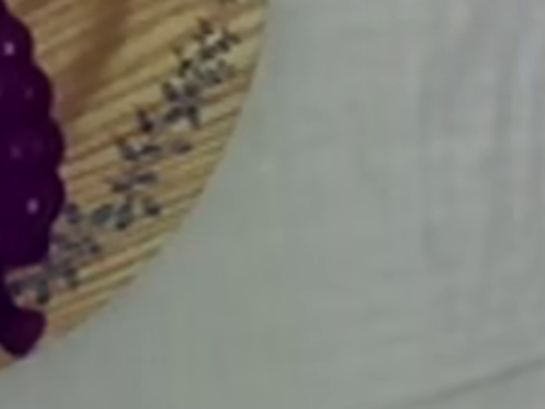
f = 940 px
the point at [216, 281] z distance from camera - 0.356 metres.
d_depth(the point at [270, 49], the point at [18, 248]) - 0.078 metres.
range to the point at [444, 81] - 0.398 metres.
depth at the point at [449, 308] - 0.407 metres.
